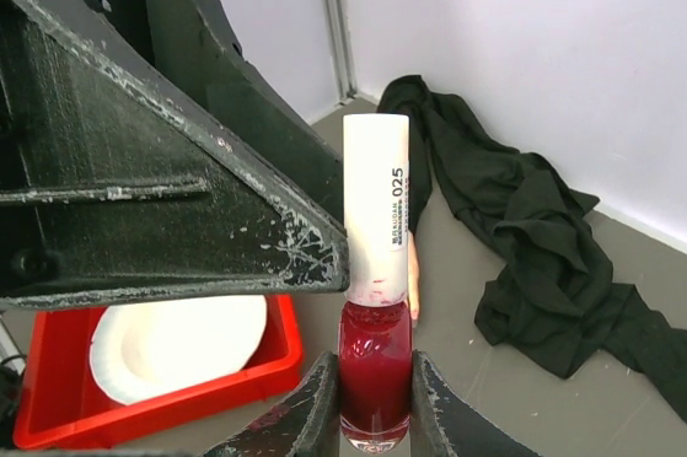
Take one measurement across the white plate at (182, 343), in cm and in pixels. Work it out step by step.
Real size ≈ 19.9 cm
Opposite edges: (89, 358), (260, 343)
Size in the image = sqrt((260 - 89)^2 + (358 - 343)^2) = 172 px
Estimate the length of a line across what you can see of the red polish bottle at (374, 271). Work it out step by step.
Real size ≈ 8.9 cm
Opposite edges: (374, 114), (374, 453)
Size in the image = 453 - 114 = 339 px
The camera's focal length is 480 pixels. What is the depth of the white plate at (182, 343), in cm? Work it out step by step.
Depth = focal length * real size / size in the image = 480 * 19.9 / 172 = 55.5 cm
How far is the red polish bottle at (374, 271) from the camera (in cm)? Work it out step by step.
Depth = focal length * real size / size in the image = 480 * 8.9 / 339 = 12.6 cm
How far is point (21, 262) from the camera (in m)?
0.107
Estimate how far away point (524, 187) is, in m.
0.642
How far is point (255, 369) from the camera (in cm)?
49.4
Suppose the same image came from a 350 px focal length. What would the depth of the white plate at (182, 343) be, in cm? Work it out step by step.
Depth = focal length * real size / size in the image = 350 * 19.9 / 172 = 40.5 cm
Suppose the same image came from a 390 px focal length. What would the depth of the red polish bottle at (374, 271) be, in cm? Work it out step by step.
Depth = focal length * real size / size in the image = 390 * 8.9 / 339 = 10.2 cm
